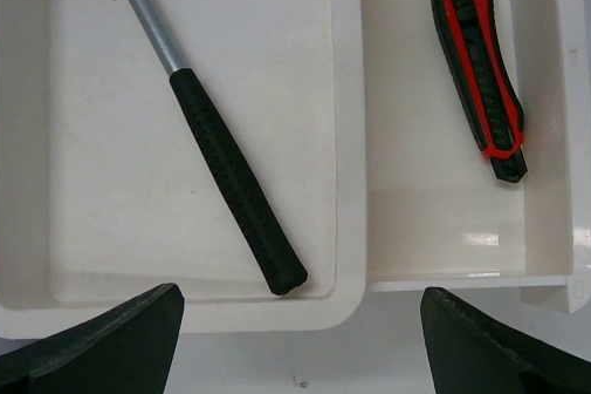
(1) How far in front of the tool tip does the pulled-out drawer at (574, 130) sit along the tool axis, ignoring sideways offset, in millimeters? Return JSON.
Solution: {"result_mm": 118}
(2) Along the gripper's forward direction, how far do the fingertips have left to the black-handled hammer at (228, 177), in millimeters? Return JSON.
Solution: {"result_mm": 91}
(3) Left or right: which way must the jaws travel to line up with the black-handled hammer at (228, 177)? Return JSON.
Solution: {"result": "left"}
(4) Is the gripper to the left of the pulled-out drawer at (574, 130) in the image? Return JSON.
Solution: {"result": true}
